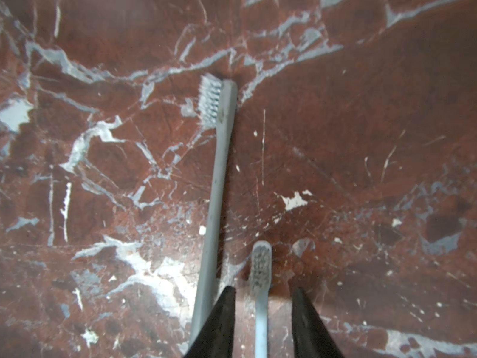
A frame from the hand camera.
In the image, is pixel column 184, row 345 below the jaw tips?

yes

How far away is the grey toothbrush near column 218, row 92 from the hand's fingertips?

91 mm

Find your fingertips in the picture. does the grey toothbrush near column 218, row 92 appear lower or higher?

higher

